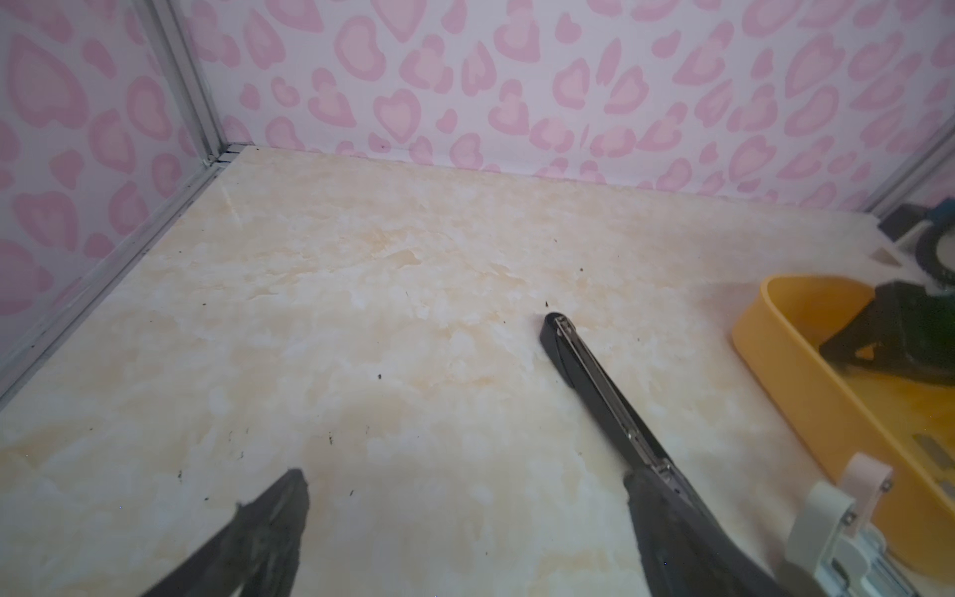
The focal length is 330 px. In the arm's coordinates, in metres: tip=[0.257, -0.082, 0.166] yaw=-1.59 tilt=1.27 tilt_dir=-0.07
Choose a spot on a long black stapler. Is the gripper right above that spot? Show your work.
Long black stapler: pixel (595, 372)
Going straight down, the gripper lands at: (425, 584)
Offset right in the picture ≈ 0.132 m
Offset up in the picture ≈ 0.128 m
Picture right, in the arm's axes = (cos(yaw), sin(yaw)) = (cos(-1.59), sin(-1.59)) = (-0.019, -1.000)
Picture up, in the arm's axes = (-sin(yaw), cos(yaw)) = (1.000, -0.019)
Move = offset right × picture right + offset up × picture up = 0.132 × (-0.019, -1.000) + 0.128 × (1.000, -0.019) = (0.125, -0.134) m
Target = tip + move = (0.257, -0.082) + (0.125, -0.134) = (0.382, -0.216) m
Distance to move = √(0.125² + (-0.134)²) = 0.183 m
Lined up (within 0.02 m)? 0.183 ≥ 0.02, so no
